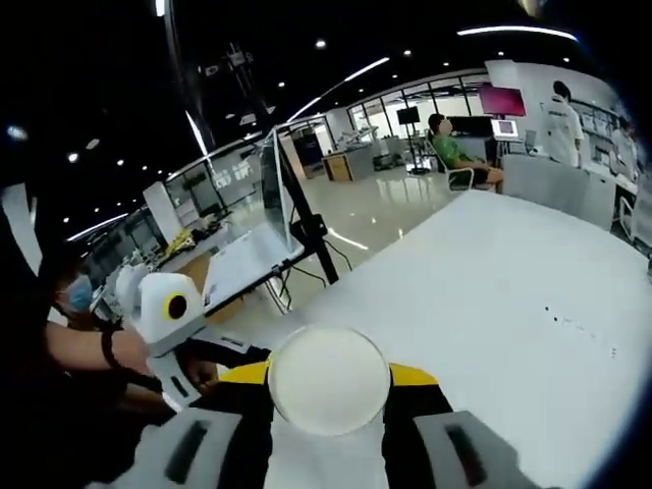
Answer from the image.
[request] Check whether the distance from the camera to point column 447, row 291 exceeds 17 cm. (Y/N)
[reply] Y
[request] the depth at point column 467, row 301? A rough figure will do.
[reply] Approx. 37 cm
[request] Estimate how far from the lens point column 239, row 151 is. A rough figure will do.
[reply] Approx. 473 cm
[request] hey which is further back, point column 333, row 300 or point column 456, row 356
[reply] Point column 333, row 300
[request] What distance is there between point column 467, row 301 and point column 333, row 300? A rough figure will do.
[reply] Approx. 31 cm
